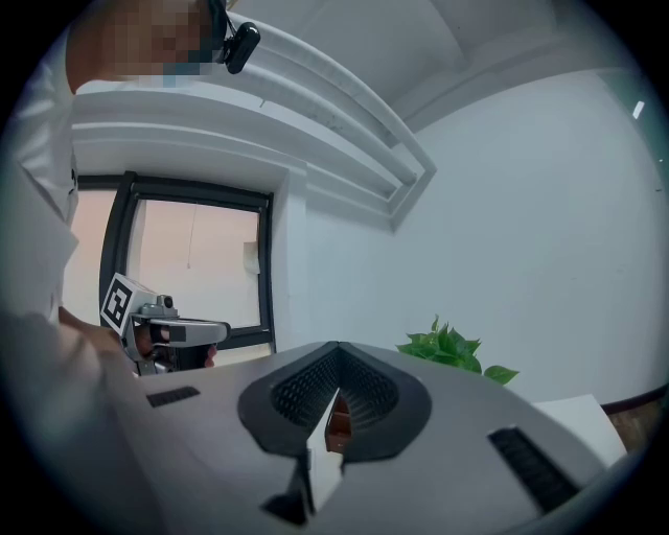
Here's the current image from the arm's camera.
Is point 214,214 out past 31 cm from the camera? yes
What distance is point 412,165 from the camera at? 123.6 cm
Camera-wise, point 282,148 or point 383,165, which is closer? point 282,148
